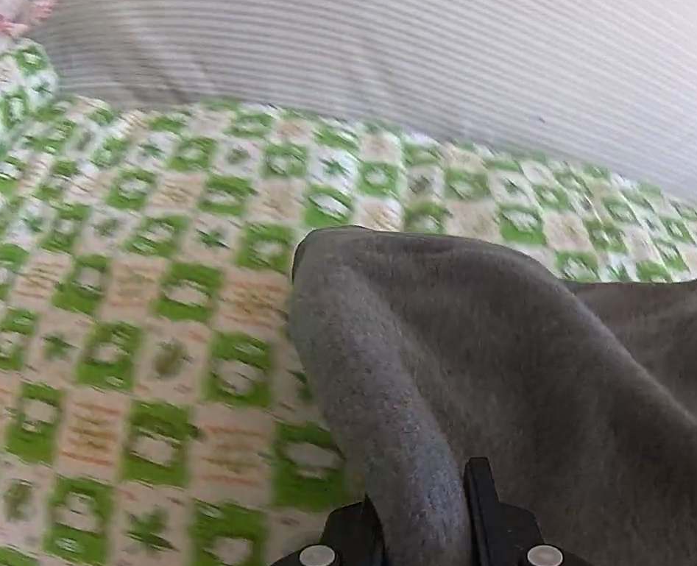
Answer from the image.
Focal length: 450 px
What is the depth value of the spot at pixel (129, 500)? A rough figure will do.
roughly 17cm
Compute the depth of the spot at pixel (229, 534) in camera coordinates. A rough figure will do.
roughly 17cm
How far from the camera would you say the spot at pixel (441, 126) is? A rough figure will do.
roughly 48cm
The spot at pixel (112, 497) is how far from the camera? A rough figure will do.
roughly 17cm
